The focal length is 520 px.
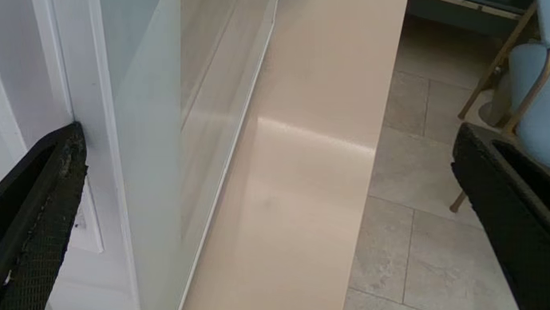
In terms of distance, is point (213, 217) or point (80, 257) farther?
point (213, 217)

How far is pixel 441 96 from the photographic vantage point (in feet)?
7.078

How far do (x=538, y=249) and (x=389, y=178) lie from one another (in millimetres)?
1747

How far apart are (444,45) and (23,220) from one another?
8.152 feet

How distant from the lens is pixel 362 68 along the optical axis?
0.559 m

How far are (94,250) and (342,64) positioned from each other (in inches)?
17.17

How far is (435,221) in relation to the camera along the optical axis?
1.719 m

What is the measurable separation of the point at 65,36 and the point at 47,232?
4.1cm

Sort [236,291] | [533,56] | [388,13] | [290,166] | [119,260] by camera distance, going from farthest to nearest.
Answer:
1. [533,56]
2. [388,13]
3. [290,166]
4. [236,291]
5. [119,260]

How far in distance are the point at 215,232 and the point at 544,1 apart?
1361mm

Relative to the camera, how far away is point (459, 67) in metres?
2.299

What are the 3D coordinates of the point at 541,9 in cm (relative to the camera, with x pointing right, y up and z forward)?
(68.5, 37.7, 141.0)

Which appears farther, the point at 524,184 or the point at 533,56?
the point at 533,56

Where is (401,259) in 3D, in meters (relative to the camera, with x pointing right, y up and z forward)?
(0.372, -0.309, 1.591)

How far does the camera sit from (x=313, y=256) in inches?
15.50

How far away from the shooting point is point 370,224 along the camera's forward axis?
1638 millimetres

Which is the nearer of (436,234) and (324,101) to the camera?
(324,101)

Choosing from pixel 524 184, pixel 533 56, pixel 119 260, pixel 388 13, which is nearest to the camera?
pixel 524 184

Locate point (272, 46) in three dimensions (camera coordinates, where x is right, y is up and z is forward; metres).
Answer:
(-0.004, 0.117, 0.562)

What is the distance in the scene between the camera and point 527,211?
0.320ft

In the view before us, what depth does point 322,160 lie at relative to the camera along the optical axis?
46.1 cm

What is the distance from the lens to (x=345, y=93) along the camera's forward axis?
20.71 inches

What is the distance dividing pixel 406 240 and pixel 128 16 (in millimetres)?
1618
